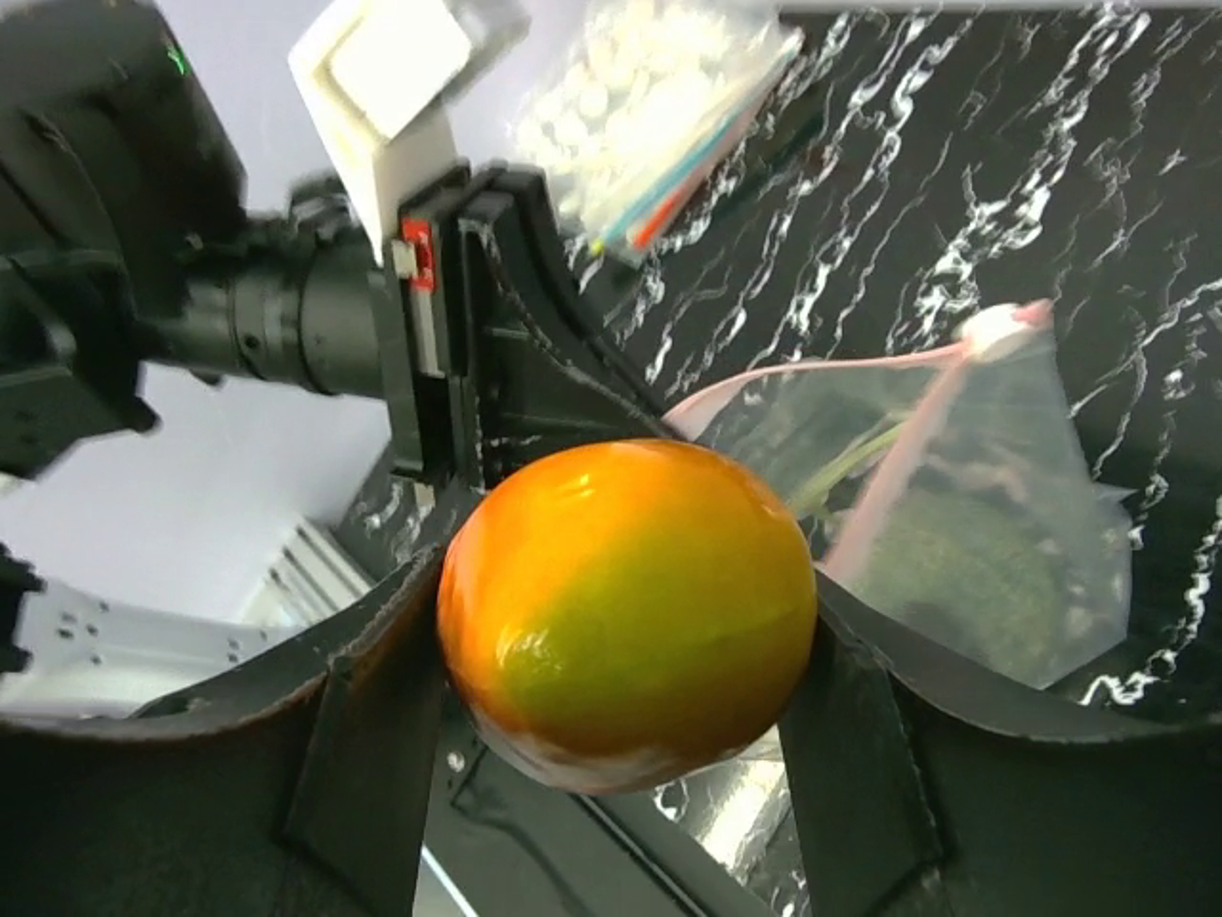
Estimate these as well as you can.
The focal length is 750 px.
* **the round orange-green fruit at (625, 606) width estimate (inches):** 2.2
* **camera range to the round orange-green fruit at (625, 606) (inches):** 3.9
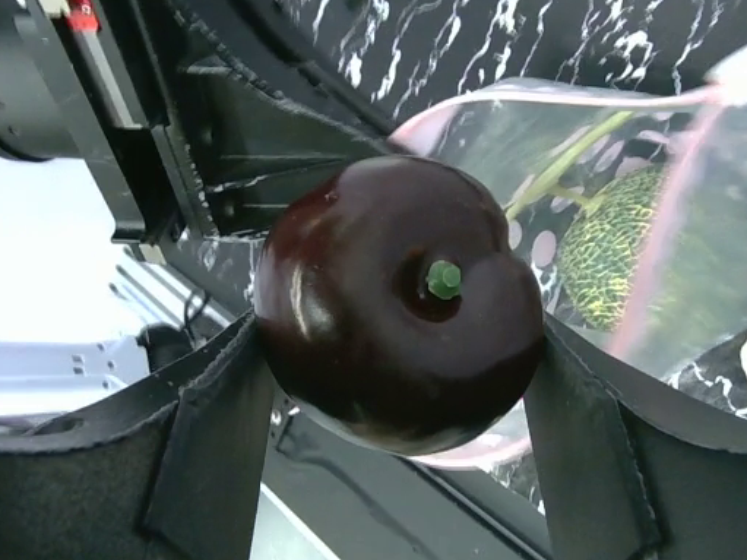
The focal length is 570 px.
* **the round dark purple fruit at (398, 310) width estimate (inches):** 2.2
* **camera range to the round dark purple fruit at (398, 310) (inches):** 4.1
